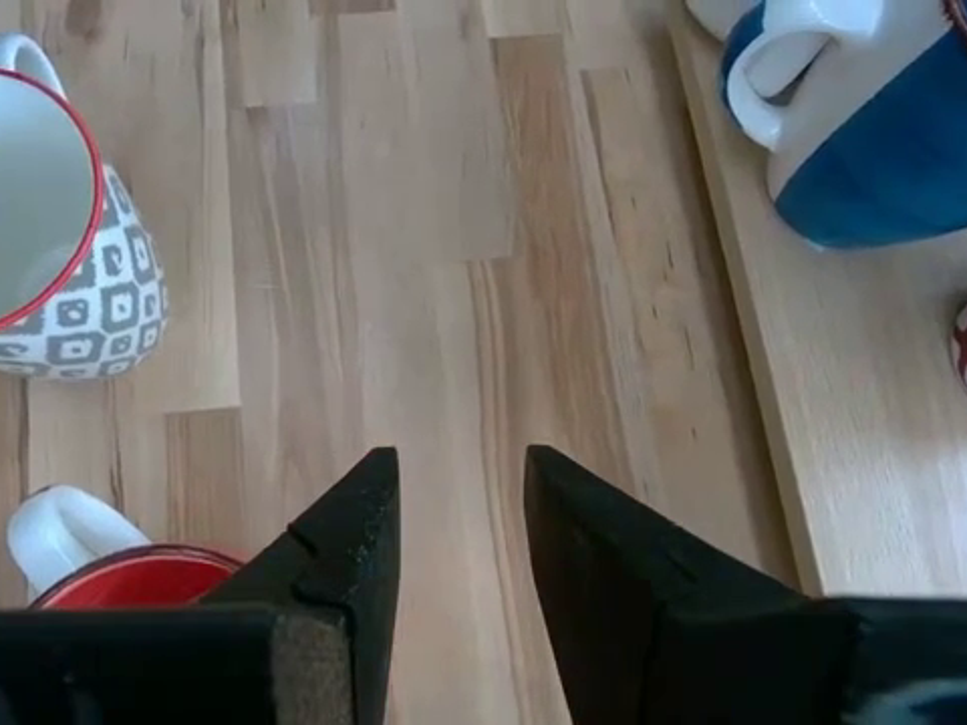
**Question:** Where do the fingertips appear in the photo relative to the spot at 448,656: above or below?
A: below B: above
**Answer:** B

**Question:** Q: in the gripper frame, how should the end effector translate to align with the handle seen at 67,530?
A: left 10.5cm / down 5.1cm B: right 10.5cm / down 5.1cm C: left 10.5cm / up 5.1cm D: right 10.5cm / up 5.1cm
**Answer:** A

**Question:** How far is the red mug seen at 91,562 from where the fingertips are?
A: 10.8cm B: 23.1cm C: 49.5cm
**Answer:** A

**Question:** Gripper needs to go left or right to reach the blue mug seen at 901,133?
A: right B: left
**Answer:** A

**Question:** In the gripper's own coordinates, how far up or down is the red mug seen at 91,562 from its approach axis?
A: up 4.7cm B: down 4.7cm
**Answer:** B

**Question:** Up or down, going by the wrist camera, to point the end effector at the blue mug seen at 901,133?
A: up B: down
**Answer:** A

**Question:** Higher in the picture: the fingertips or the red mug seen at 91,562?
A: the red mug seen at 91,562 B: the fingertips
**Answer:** B

